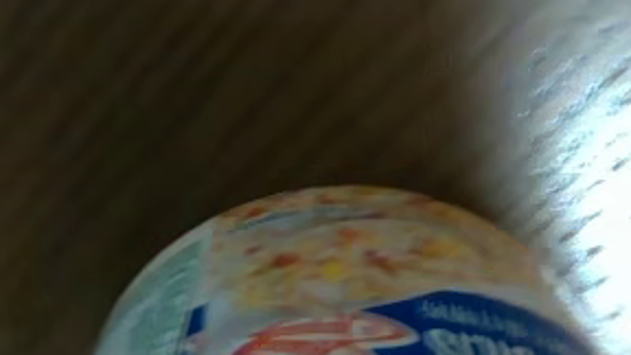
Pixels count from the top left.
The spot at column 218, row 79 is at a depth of 83 millimetres.
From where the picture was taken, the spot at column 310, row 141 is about 87 millimetres away.
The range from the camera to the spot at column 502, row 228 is 92 millimetres.
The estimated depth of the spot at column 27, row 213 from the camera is 89 millimetres.
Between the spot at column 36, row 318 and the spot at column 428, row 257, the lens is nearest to the spot at column 428, row 257.
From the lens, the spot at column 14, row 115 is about 84 millimetres away.
